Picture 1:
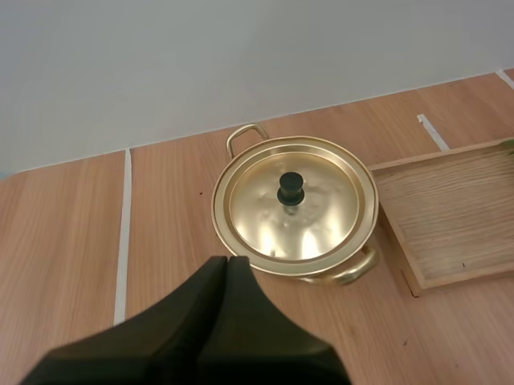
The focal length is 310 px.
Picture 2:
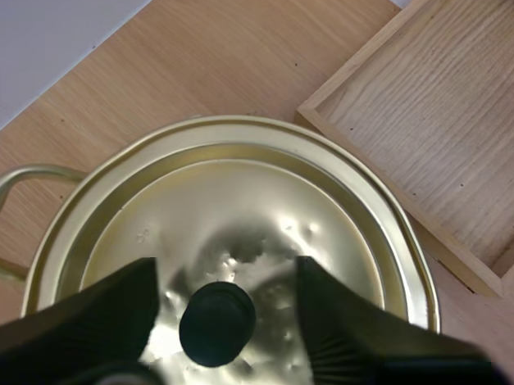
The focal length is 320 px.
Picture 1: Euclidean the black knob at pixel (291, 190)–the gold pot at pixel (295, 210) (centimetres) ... 2.4
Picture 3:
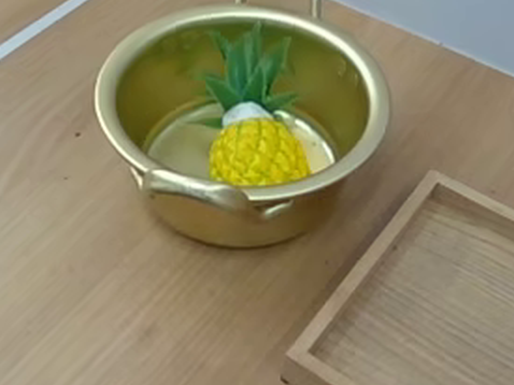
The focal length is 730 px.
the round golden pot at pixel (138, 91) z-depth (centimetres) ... 44.9
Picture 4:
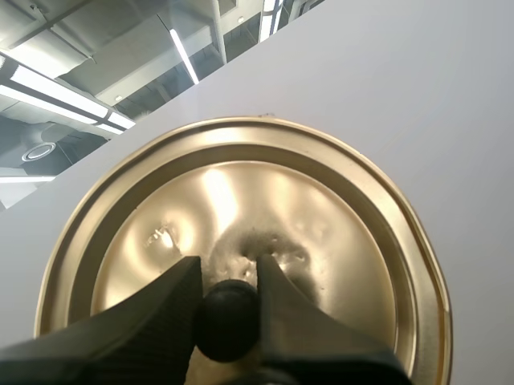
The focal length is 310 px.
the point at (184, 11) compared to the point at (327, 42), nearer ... point at (327, 42)
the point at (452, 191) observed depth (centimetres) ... 31.0
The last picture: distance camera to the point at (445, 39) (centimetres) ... 36.3
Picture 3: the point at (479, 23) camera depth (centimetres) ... 53.6
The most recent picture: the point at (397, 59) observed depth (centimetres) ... 36.0
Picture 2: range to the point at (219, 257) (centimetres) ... 13.4
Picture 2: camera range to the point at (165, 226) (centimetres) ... 14.1
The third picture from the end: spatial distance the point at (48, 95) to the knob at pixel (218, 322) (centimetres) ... 21.8
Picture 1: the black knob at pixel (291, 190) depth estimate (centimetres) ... 29.5
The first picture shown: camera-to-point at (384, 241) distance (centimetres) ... 36.1
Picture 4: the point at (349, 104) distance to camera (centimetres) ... 34.7
